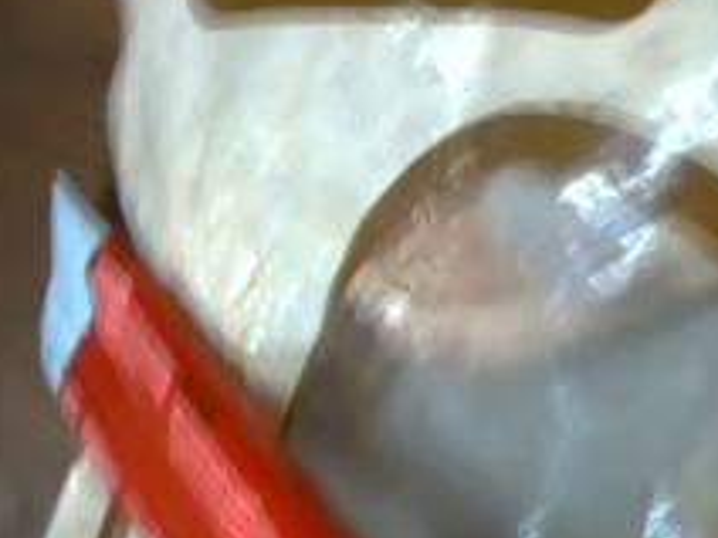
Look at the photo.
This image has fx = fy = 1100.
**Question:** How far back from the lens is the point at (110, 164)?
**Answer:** 20.5 centimetres.

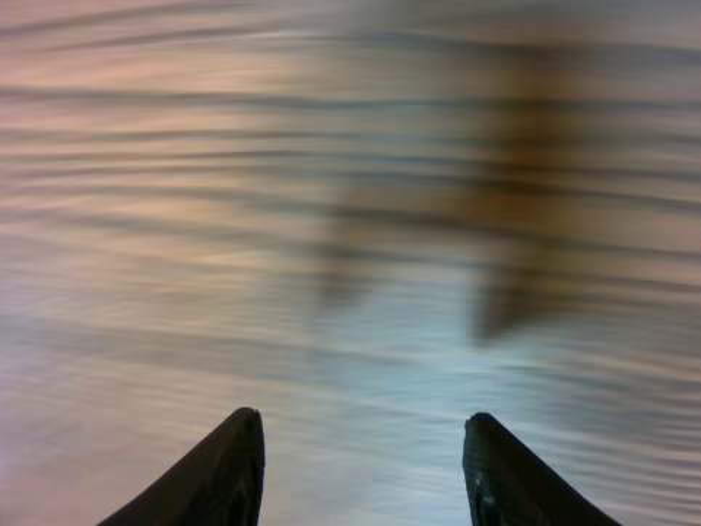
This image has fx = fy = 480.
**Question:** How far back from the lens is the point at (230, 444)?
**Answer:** 7.6 centimetres.

